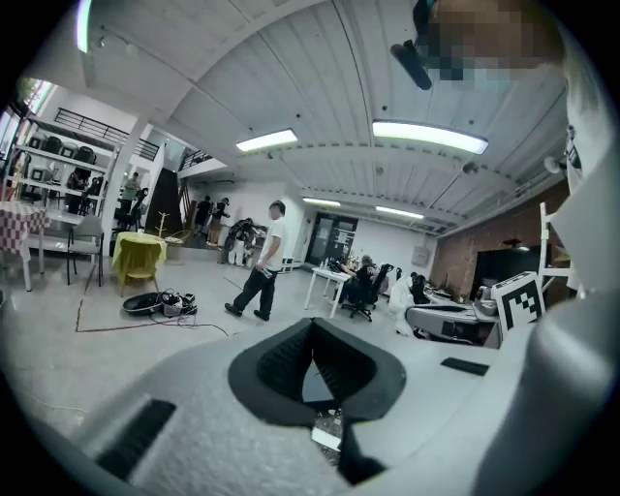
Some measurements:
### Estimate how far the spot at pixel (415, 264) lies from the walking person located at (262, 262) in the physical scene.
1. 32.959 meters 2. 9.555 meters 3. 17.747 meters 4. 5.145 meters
4.

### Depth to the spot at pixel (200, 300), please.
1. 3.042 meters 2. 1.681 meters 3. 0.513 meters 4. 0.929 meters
2.

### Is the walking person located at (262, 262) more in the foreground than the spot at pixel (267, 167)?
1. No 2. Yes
2.

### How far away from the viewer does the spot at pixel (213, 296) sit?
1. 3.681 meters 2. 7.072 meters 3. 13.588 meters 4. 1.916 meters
4.

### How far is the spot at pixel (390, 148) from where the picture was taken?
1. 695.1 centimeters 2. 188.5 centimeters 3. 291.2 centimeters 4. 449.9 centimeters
2.

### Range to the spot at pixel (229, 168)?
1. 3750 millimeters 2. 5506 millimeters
1.

